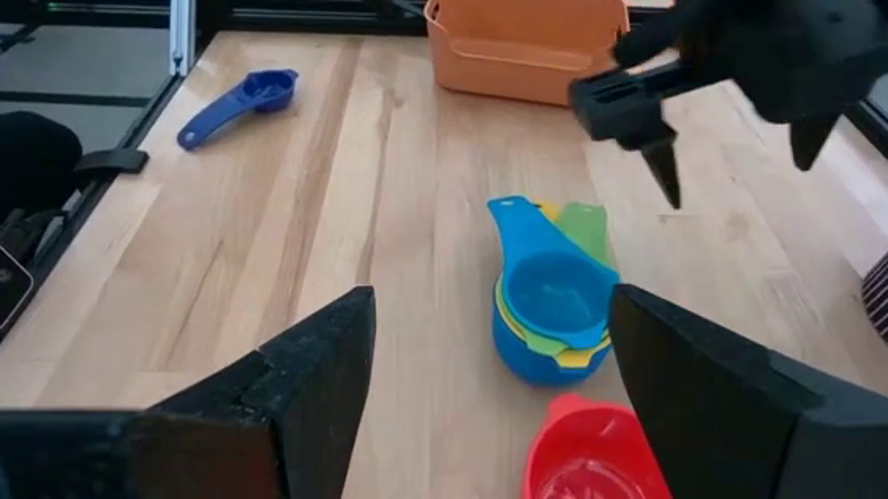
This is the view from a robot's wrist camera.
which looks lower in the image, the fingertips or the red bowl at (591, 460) The red bowl at (591, 460)
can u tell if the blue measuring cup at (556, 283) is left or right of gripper Right
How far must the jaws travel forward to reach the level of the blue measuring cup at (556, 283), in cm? Roughly 19.5 cm
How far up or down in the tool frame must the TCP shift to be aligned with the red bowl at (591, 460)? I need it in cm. 16.6 cm down
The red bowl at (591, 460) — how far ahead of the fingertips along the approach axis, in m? Roughly 0.117 m
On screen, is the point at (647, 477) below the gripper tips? Yes
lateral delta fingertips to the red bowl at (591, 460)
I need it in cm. 6.9 cm right
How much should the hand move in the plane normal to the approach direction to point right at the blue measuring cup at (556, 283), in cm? 6.0 cm right, 9.9 cm down
